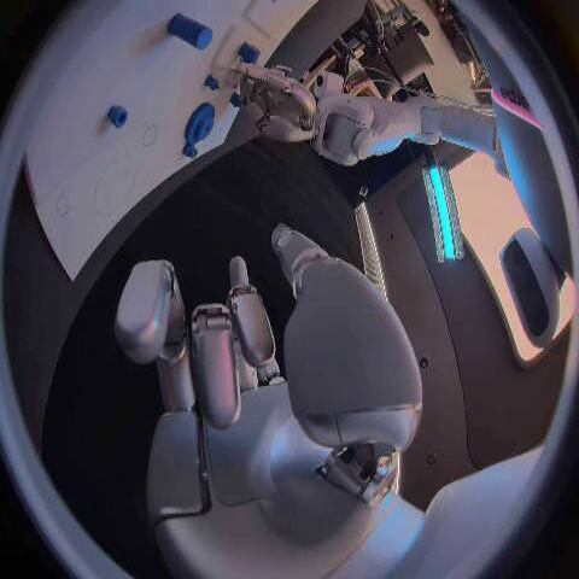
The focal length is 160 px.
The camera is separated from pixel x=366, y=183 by 247.3 cm.
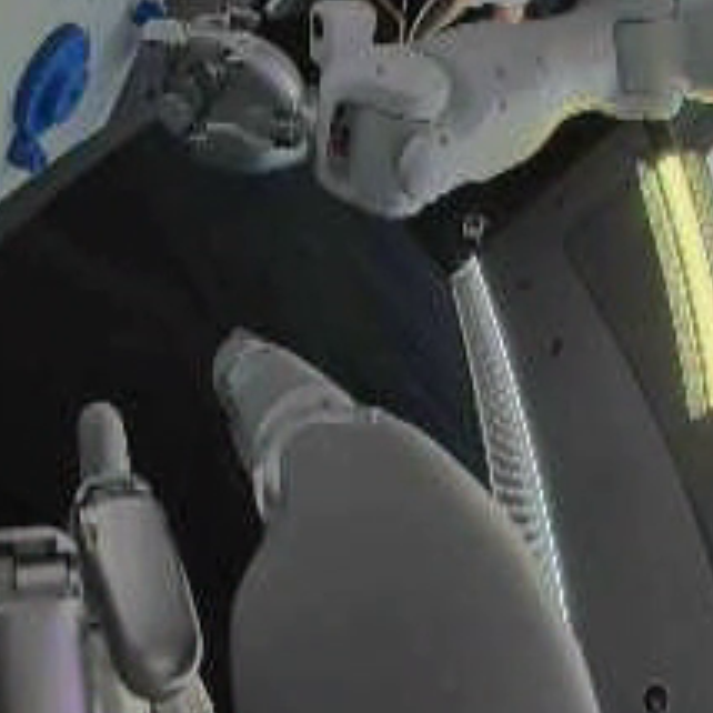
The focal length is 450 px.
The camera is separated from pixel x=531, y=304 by 253.0 cm.
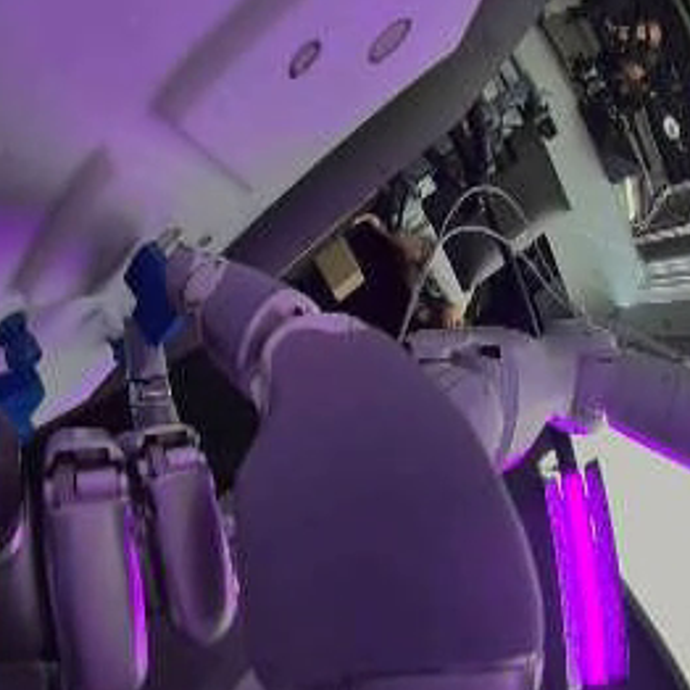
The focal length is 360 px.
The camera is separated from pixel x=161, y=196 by 11.5 cm.
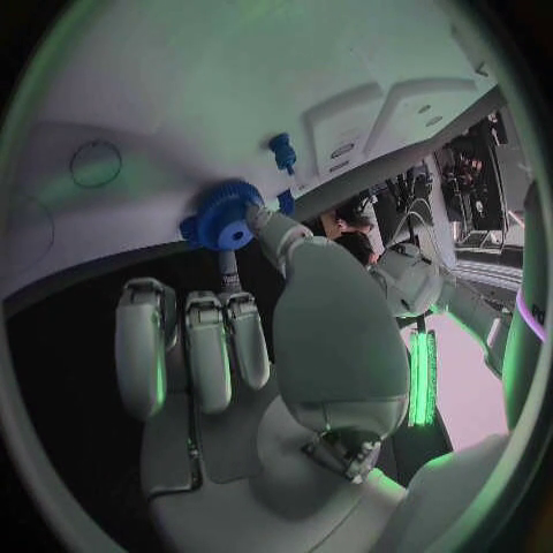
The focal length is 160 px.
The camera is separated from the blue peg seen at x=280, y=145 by 9.1 cm.
